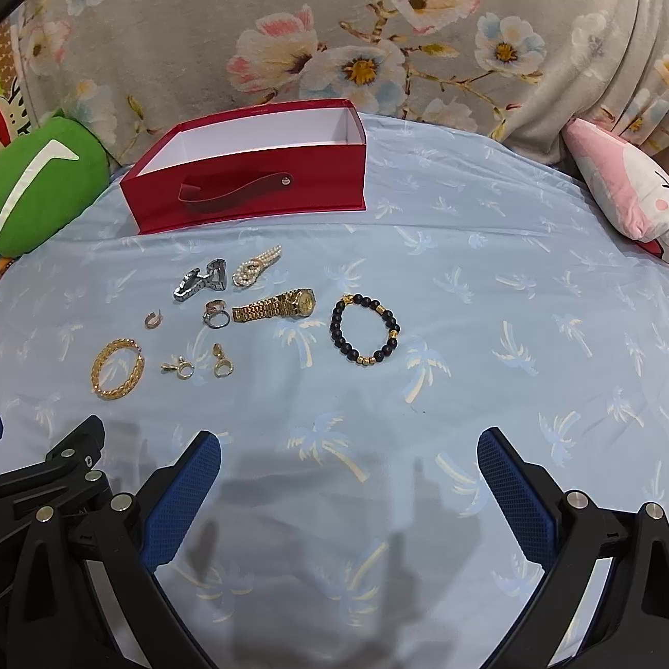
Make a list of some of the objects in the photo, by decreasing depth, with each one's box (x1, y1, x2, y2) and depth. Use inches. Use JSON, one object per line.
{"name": "red box", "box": [120, 99, 366, 234], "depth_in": 12.4}
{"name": "gold ring", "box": [144, 310, 163, 329], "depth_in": 10.2}
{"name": "gold wristwatch", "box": [232, 289, 315, 323], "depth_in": 10.1}
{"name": "black bead bracelet", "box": [330, 293, 400, 366], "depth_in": 9.3}
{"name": "gold earring", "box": [213, 343, 234, 378], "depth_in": 9.1}
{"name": "gold bracelet", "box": [91, 339, 145, 400], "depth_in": 8.6}

